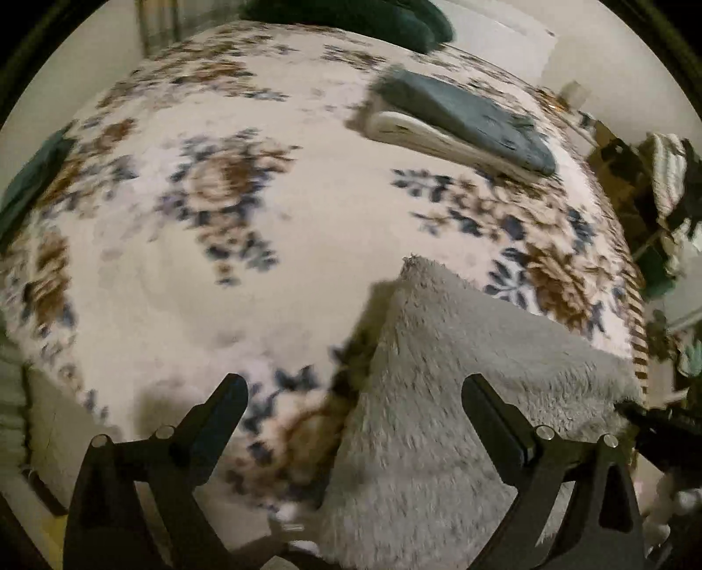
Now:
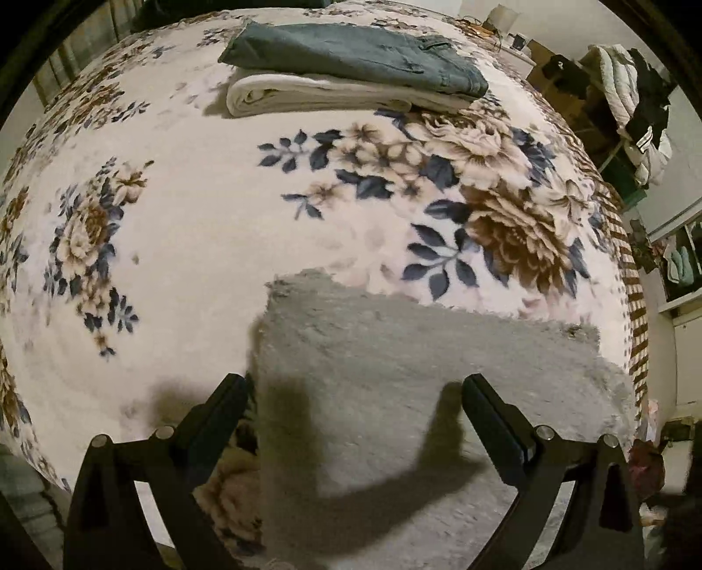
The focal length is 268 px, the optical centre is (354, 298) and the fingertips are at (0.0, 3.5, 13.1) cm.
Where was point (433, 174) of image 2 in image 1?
[508, 228]
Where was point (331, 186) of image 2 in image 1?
[444, 217]
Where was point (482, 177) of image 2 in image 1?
[541, 239]
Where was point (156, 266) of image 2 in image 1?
[303, 228]
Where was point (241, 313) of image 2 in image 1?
[371, 281]
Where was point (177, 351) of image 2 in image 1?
[309, 297]
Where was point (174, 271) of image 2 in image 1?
[320, 237]
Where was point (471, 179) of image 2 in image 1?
[533, 239]
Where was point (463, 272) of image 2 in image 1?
[519, 300]
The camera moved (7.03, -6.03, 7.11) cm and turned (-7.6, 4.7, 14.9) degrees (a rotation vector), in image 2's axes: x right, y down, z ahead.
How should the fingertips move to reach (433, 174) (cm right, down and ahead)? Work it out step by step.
Same point in image 1: (508, 228)
Lens distortion: too large to triangulate
Estimated depth ≈ 23.9 cm
Right of the camera ≈ 7.8 cm
Down from the camera ≈ -12.4 cm
Offset = (right, down, depth) − fingertips = (7.8, -12.4, 23.9) − (0.0, 3.5, 13.1) = (7.8, -15.9, 10.8) cm
Would closing now pinch that exact spot? no
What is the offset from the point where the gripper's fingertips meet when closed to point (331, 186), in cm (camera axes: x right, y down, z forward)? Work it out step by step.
Same point in image 1: (444, 217)
Lens distortion: too large to triangulate
Estimated depth ≈ 22.0 cm
Right of the camera ≈ -2.0 cm
Down from the camera ≈ -9.8 cm
Offset = (right, down, depth) − fingertips = (-2.0, -9.8, 22.0) − (0.0, 3.5, 13.1) = (-2.0, -13.3, 8.9) cm
Would closing now pinch that exact spot? no
